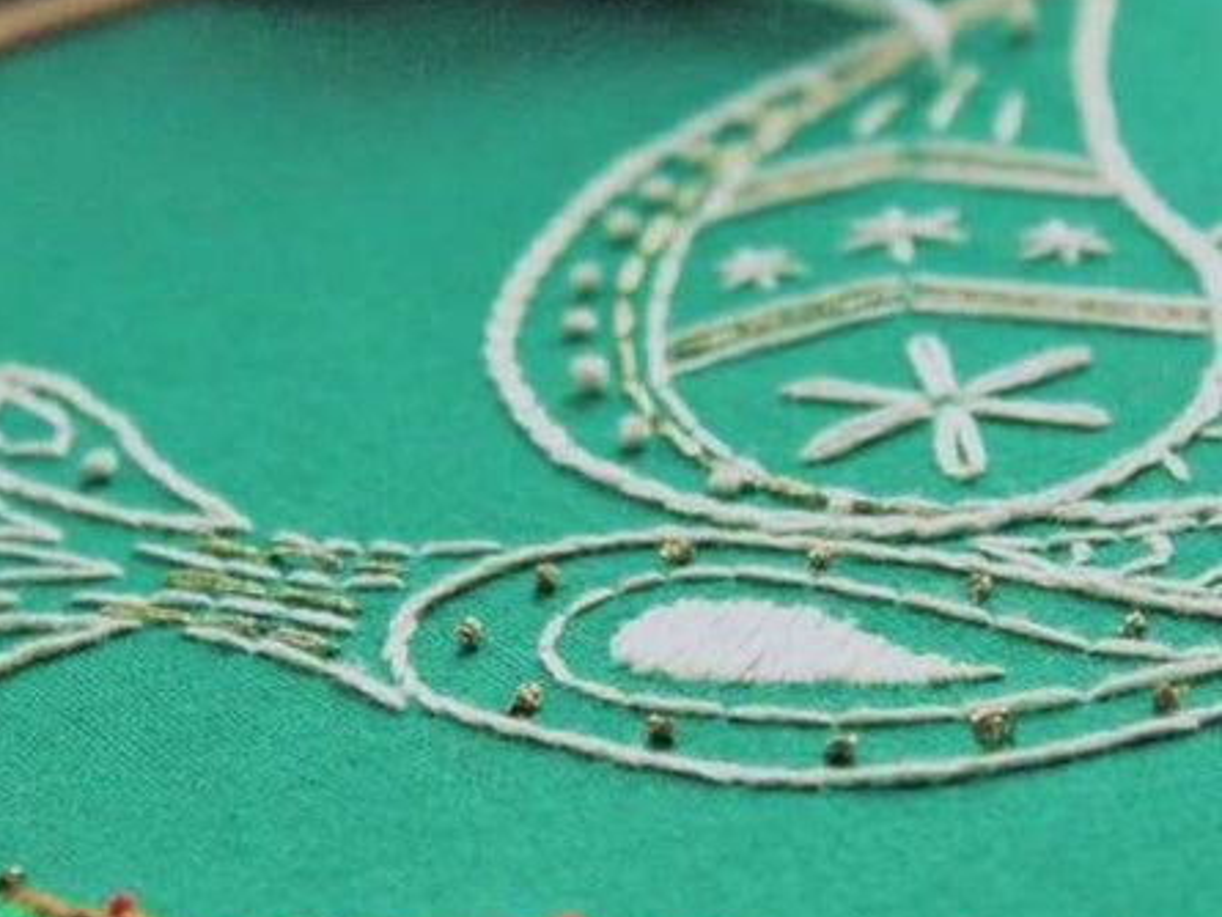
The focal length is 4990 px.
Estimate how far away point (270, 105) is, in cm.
34.8
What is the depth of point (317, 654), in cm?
27.4
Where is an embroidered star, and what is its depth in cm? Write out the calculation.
Position in the image: (946, 404)
Opposite edges: (789, 399), (1097, 404)
Apparent size = √((1097 - 789)² + (404 - 399)²) = 308 px
Actual size ≈ 1.8 cm
Depth = focal length × actual size / apparent size = 4990 × 1.8 / 308 = 29.2 cm
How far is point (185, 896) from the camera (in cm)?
25.6
